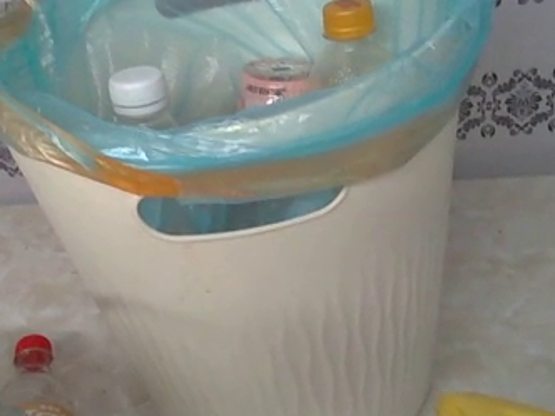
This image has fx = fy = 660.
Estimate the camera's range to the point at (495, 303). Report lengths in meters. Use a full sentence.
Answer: Along the camera's viewing axis, the point at (495, 303) is 0.548 m out.
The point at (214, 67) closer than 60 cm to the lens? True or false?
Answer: True
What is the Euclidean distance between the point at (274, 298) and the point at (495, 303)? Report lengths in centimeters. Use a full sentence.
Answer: distance from the point at (274, 298) to the point at (495, 303) is roughly 29.1 cm
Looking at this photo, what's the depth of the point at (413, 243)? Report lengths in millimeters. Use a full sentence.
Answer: The camera is separated from the point at (413, 243) by 342 mm.
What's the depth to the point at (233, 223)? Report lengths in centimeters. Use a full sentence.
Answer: Along the camera's viewing axis, the point at (233, 223) is 28.6 cm out.
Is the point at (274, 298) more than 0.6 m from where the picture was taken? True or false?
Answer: False
